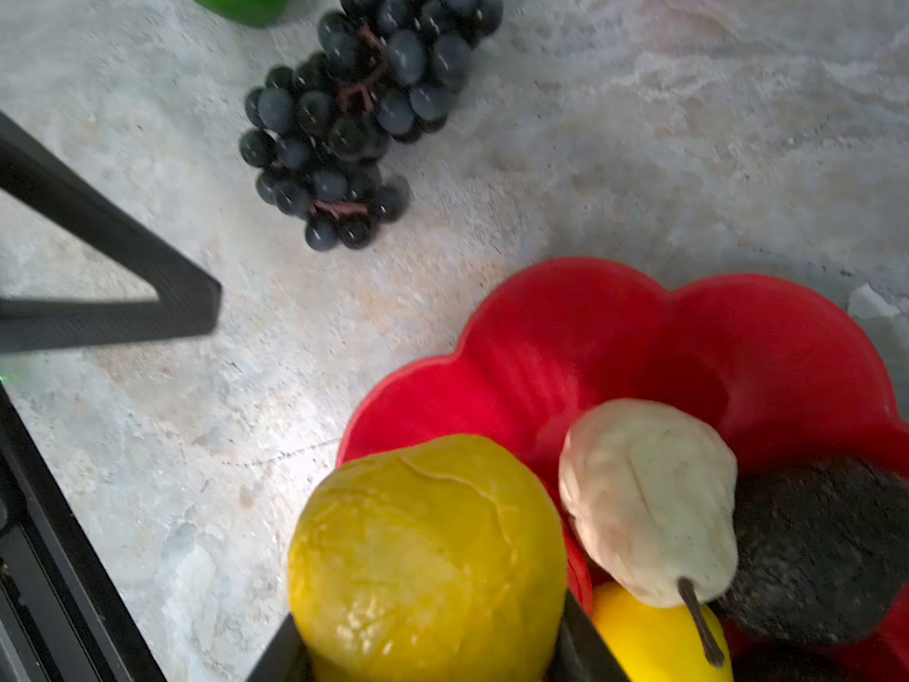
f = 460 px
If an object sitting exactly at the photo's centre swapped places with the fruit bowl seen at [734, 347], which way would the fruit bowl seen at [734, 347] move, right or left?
left
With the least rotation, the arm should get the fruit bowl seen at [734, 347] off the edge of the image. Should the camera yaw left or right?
left
